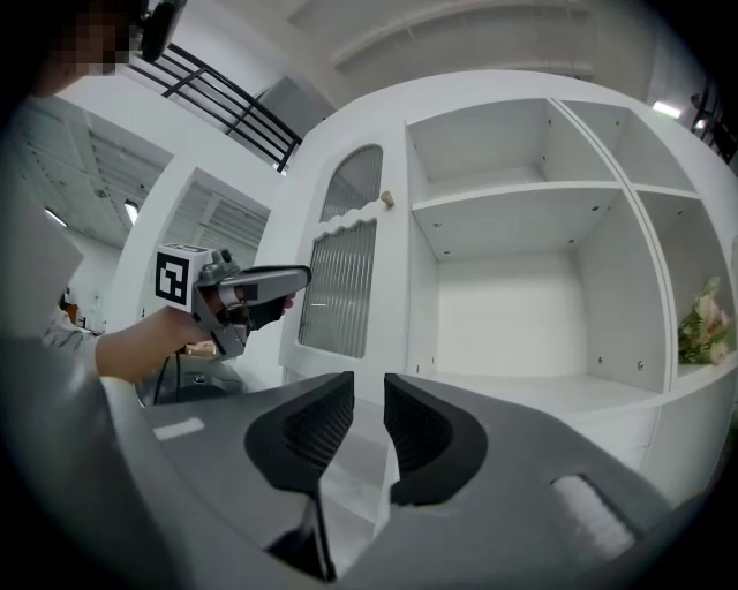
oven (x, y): Oven not visible.
